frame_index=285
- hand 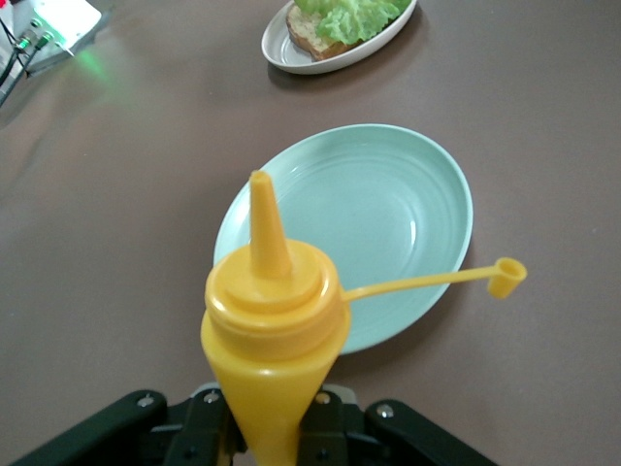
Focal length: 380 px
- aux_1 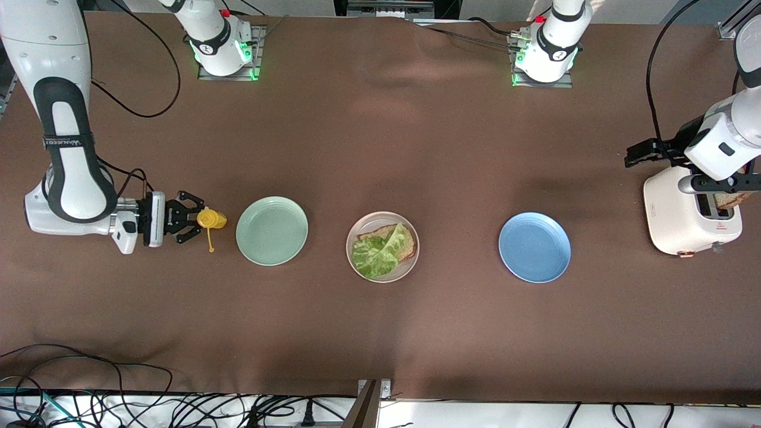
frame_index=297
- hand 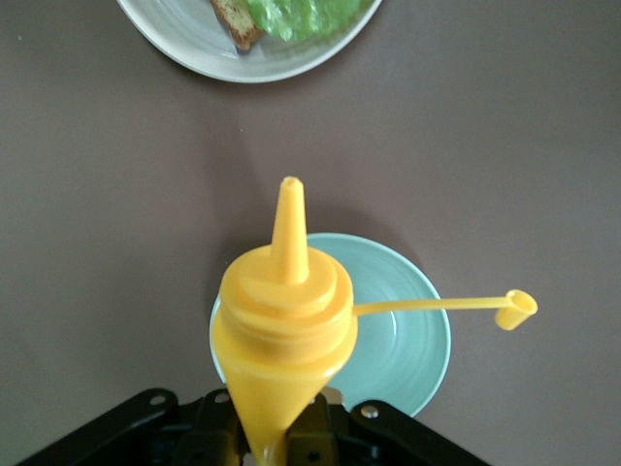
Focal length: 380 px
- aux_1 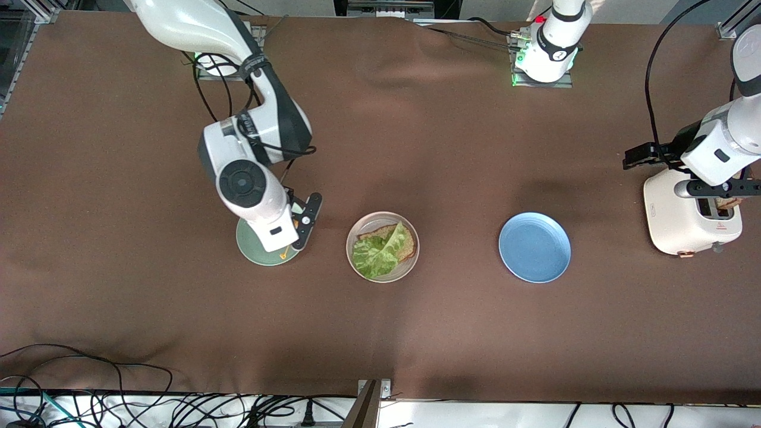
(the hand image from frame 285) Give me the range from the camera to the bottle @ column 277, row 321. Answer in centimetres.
9.8 cm
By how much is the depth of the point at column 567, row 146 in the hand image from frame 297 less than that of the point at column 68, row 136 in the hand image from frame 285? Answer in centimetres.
34.3 cm
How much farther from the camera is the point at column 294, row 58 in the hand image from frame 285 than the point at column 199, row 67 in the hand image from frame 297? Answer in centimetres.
20.7 cm
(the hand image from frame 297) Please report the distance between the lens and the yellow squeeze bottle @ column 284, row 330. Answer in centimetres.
9.2 cm
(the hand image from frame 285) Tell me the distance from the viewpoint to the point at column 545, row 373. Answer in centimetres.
20.0 cm
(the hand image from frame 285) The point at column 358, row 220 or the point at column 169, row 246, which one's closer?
the point at column 358, row 220
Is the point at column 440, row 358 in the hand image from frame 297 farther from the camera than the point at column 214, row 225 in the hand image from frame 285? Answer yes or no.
no
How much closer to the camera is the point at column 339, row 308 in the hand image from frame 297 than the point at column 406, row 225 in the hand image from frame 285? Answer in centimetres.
17.8 cm
